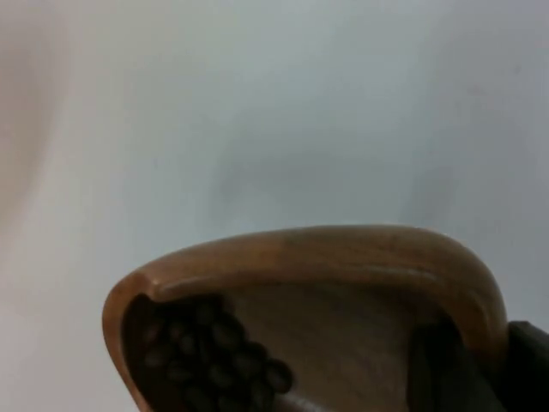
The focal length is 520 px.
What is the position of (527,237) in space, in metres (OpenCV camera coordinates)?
(0.106, 0.007, 0.219)

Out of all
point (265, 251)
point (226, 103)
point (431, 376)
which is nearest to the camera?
point (431, 376)

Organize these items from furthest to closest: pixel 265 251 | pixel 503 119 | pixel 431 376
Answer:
pixel 503 119 > pixel 265 251 > pixel 431 376

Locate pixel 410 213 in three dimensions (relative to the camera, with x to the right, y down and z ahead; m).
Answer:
(0.060, -0.003, 0.229)

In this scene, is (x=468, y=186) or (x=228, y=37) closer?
(x=468, y=186)

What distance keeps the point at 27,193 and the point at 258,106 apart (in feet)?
0.406

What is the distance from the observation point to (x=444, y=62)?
0.228 metres

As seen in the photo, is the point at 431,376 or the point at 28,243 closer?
the point at 431,376

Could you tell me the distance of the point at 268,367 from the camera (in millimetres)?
142

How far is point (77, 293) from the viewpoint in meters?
0.257

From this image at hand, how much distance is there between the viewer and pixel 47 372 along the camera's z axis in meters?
0.259

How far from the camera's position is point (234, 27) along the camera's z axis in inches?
9.71

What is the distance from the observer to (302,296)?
0.432 ft

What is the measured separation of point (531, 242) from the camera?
0.718 ft

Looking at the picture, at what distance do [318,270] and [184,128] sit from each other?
15.9cm

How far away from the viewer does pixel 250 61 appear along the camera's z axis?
0.245 meters

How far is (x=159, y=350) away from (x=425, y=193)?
0.453 feet

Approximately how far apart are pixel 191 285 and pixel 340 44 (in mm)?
156

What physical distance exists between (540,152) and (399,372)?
13.5 centimetres

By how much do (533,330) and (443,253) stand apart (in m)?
0.026

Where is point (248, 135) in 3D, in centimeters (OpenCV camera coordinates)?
(-1.2, -4.0, 24.4)

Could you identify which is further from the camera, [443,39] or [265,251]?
[443,39]

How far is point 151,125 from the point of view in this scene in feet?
0.830
